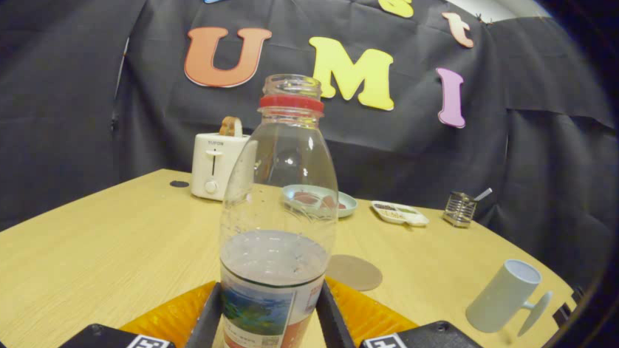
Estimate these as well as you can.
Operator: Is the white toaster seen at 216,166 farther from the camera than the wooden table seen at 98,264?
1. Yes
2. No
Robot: 1. Yes
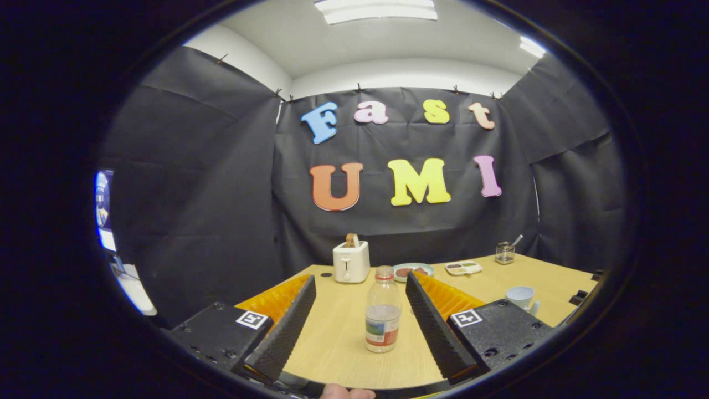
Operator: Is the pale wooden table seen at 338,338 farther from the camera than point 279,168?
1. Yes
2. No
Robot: 2. No
